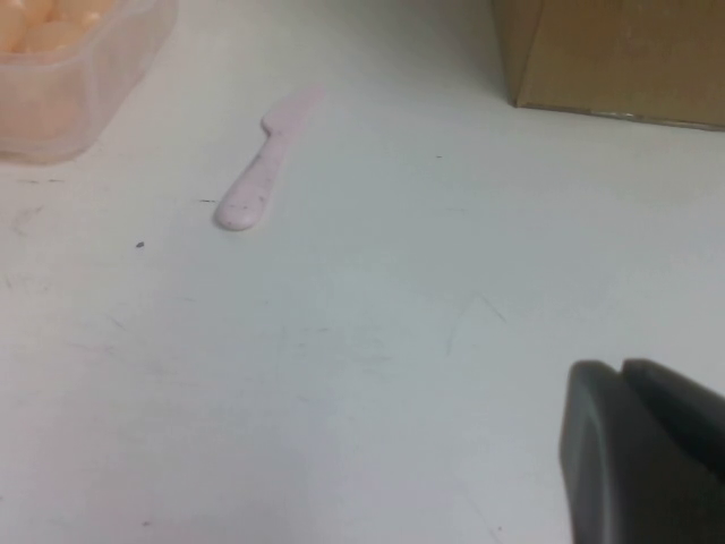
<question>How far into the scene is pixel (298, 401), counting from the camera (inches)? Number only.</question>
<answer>10.4</answer>
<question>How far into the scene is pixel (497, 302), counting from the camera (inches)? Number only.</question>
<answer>12.3</answer>
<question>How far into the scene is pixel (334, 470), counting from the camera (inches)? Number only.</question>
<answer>9.5</answer>
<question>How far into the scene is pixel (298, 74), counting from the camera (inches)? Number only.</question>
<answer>18.1</answer>
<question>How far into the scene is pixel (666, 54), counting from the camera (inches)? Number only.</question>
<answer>16.6</answer>
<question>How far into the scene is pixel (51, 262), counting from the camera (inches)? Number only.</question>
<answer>12.4</answer>
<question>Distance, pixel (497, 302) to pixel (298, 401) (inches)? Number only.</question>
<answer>4.2</answer>
